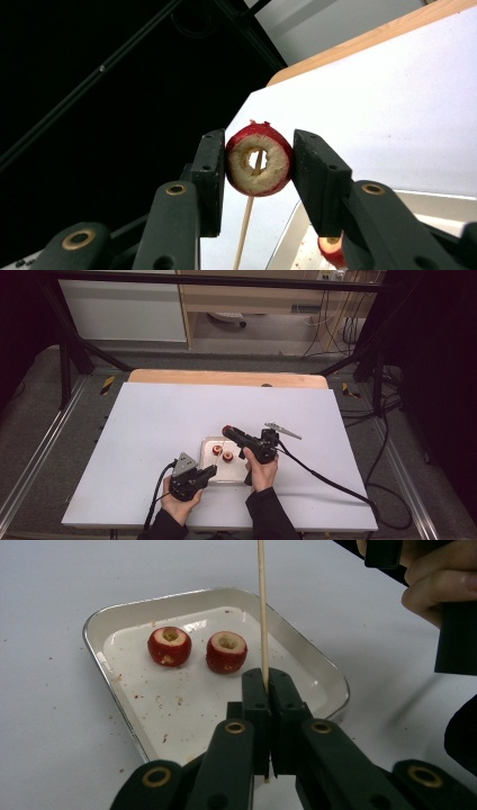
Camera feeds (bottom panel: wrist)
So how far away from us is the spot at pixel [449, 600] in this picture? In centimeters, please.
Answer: 11.2 centimeters.
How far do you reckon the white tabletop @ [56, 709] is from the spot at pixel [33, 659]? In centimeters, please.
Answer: 4.4 centimeters.
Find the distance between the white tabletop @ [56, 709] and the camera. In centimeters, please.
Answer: 13.7 centimeters.
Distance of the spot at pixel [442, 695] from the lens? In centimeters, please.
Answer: 23.1 centimeters.
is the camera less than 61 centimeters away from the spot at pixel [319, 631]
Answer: Yep.
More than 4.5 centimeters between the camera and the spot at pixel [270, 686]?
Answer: Yep.
